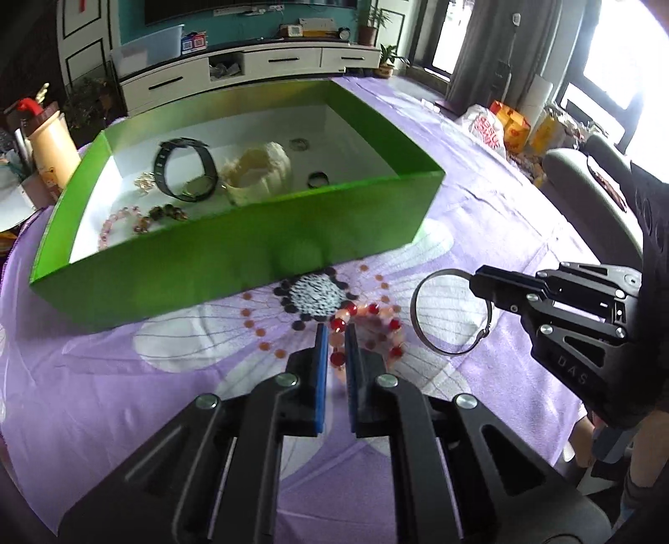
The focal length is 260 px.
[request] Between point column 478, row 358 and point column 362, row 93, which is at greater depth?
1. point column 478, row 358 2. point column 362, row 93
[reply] 2.
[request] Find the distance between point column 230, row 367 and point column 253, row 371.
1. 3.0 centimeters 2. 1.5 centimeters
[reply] 2.
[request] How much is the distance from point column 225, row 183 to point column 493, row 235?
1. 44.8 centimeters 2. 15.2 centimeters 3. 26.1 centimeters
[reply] 3.
